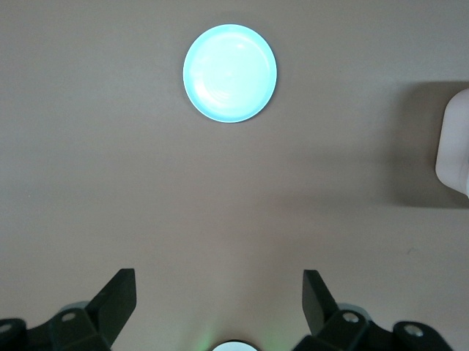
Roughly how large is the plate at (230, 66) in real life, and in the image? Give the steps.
Actual span ≈ 18.6 cm
Edges: (230, 24), (230, 122)
Span in pixels = 122 - 24 = 98 px
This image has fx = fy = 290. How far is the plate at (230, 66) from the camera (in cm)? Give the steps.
Depth = focal length × actual span / span in pixels = 290 × 18.6 / 98 = 55.0 cm
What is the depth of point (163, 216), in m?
0.649
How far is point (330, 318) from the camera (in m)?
0.109
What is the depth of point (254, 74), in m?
0.566
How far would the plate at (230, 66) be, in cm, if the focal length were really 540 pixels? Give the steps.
Depth = focal length × actual span / span in pixels = 540 × 18.6 / 98 = 102.5 cm
